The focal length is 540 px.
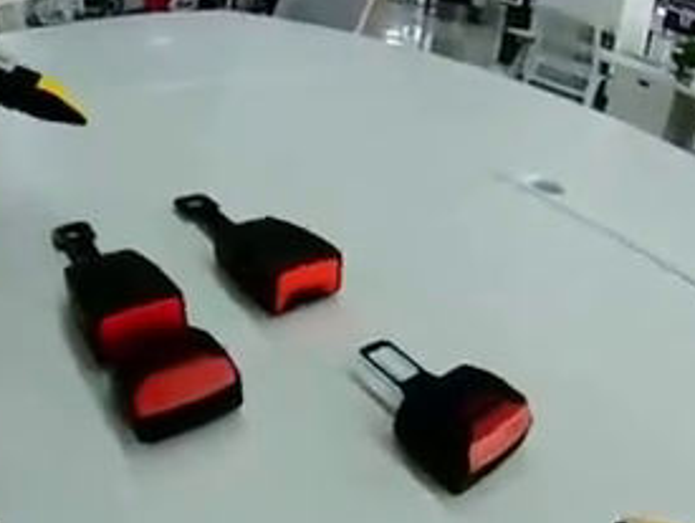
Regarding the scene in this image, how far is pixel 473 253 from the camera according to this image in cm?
42.4

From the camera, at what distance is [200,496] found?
197 millimetres

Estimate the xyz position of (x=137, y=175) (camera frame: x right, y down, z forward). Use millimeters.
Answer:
(-193, -83, 471)

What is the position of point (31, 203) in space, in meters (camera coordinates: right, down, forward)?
(-0.265, -0.055, 0.399)

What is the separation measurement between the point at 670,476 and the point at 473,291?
0.606 ft

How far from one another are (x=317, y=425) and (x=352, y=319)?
0.295 feet

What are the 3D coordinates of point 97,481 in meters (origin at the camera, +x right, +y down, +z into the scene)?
(-0.103, 0.091, 0.192)

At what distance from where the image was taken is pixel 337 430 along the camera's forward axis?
0.793 ft

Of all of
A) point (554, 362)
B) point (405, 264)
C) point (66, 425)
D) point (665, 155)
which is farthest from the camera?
point (665, 155)

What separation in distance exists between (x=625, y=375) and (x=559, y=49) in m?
3.96

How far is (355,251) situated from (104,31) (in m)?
1.18

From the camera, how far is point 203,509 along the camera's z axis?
0.19 meters

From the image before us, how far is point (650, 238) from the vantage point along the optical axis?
0.54 meters

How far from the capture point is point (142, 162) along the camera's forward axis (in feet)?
1.64

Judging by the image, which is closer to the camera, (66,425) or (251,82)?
(66,425)

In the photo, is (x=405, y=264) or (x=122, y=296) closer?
(x=122, y=296)

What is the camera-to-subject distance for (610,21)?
12.631 ft

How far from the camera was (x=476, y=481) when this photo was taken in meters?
0.22

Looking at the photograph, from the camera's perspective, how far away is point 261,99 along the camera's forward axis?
73.2 centimetres

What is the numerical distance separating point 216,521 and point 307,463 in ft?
0.16

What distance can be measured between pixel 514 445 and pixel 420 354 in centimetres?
8.5

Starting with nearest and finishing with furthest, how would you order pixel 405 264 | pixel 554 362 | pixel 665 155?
1. pixel 554 362
2. pixel 405 264
3. pixel 665 155

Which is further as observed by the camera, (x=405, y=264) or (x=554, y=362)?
(x=405, y=264)
